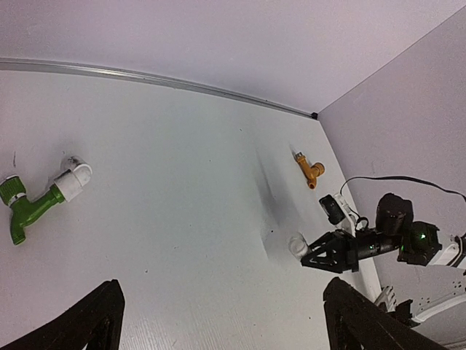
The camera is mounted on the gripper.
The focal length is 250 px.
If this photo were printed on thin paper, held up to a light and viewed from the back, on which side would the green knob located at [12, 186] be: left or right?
right
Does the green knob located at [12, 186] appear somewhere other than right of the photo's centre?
yes
